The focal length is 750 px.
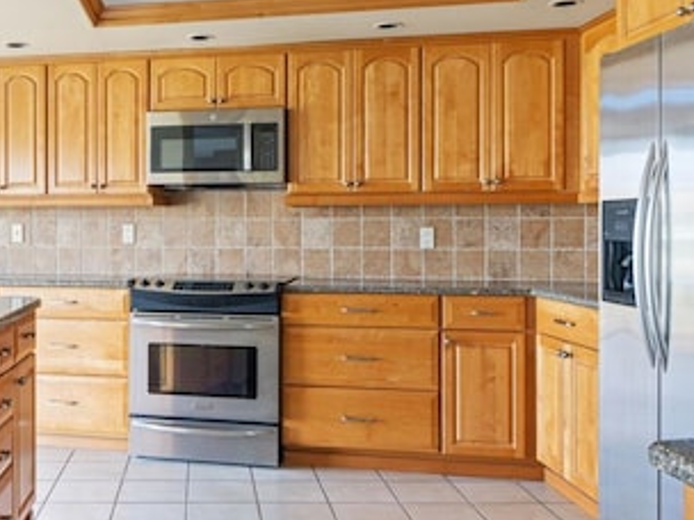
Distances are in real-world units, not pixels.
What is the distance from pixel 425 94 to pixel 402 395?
1.52m

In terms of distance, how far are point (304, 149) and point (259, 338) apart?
1041mm

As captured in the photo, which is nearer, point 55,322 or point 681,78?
point 681,78

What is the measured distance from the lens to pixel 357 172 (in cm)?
398

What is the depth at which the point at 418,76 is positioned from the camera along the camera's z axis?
3958mm

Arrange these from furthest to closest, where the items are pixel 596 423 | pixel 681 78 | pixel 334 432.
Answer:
pixel 334 432, pixel 596 423, pixel 681 78

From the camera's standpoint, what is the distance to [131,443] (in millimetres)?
3746

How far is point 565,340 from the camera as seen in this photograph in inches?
135

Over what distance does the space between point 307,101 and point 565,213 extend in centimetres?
150

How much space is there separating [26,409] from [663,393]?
7.03 ft

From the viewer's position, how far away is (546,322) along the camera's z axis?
3.59m

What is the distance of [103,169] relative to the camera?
4.00 m

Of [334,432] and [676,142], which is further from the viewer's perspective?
[334,432]

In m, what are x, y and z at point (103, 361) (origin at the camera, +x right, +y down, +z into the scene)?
(-1.28, 0.54, 3.79)

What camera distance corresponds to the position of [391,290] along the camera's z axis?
3.74 m

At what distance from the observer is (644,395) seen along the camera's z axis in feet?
8.92

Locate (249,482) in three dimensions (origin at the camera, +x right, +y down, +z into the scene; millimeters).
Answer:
(-458, 1034, 3454)

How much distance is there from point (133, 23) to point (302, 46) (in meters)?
0.93

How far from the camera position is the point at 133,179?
13.1 feet

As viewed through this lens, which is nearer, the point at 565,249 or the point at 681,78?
the point at 681,78

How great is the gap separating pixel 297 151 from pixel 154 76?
2.96 feet

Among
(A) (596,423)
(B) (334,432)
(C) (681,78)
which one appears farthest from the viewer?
(B) (334,432)

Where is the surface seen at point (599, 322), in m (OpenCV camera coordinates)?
(0.92, 0.24, 3.08)
